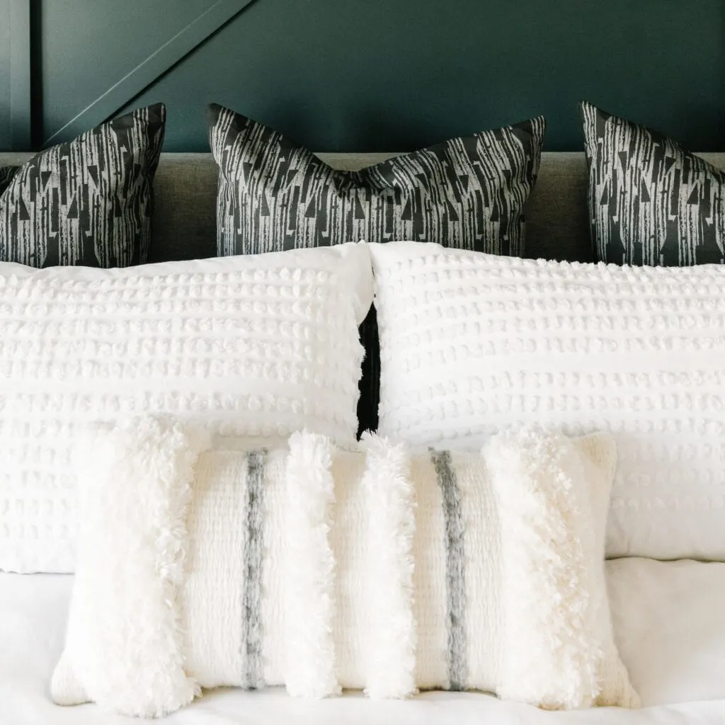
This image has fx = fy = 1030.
depth at the black and white printed pillow near (371, 201) ... 1606 millimetres
the surface at (261, 533) depth estimate ... 1199 millimetres
camera depth of the white tufted pillow near (338, 569) ... 1182 millimetres
dist the white tufted pillow near (338, 569) to the black and white printed pillow near (371, 201) ... 650 millimetres
